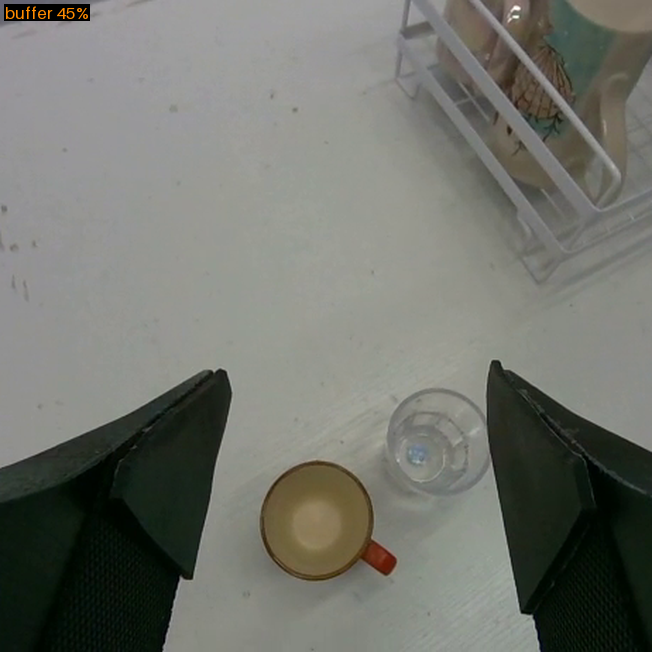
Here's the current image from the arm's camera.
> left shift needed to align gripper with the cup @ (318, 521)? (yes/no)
Yes.
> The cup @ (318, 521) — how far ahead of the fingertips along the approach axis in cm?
About 4.3 centimetres.
